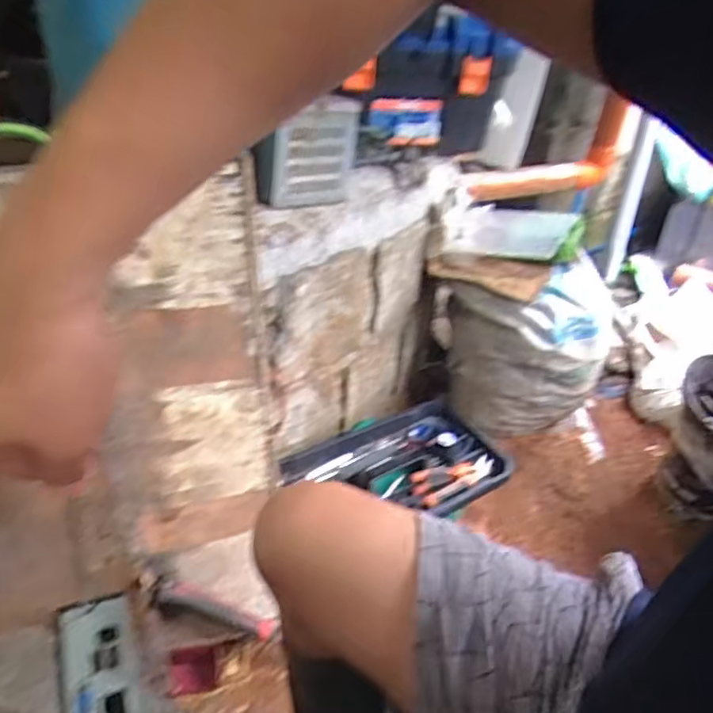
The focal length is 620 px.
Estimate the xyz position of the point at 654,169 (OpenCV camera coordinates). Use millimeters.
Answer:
(1104, -693, 2295)

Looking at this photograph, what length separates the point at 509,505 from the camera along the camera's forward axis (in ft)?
4.049

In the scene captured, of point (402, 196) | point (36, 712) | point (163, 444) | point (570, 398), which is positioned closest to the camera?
point (36, 712)

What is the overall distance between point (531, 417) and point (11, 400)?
1225mm

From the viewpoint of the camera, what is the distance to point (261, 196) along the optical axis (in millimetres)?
982

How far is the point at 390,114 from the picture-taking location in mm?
1209

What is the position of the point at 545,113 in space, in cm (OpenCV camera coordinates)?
(53.0, -68.1, 174.0)

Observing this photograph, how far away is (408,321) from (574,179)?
0.938 metres

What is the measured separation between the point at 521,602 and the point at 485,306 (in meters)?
0.827

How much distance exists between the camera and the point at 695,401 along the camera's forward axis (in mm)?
1176

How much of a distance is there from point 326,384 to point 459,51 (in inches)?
24.28

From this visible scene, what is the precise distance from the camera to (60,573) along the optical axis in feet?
2.517

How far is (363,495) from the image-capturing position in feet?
1.846

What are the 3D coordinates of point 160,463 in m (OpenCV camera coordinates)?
(-0.255, 0.139, 0.806)

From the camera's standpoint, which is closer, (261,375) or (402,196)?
(261,375)

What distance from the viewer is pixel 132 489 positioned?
0.802 m

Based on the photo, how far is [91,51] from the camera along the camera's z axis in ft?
2.681

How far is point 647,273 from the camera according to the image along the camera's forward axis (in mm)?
2591

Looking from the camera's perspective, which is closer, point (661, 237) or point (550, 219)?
point (550, 219)

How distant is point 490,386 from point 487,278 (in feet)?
0.762

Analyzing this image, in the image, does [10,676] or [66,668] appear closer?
[66,668]

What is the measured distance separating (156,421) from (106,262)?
1.944 feet

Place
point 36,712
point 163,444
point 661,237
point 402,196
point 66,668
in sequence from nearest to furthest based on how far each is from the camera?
1. point 66,668
2. point 36,712
3. point 163,444
4. point 402,196
5. point 661,237
